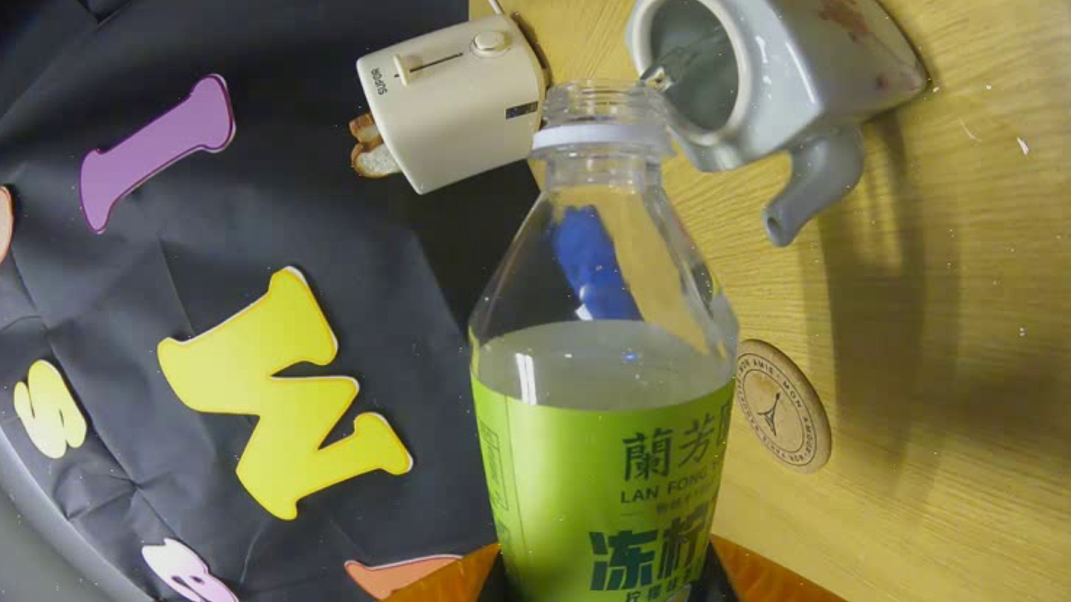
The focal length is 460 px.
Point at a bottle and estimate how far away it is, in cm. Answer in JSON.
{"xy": [600, 326], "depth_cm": 8.3}
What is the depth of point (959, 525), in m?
0.148
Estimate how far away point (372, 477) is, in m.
0.568
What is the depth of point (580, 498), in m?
0.088
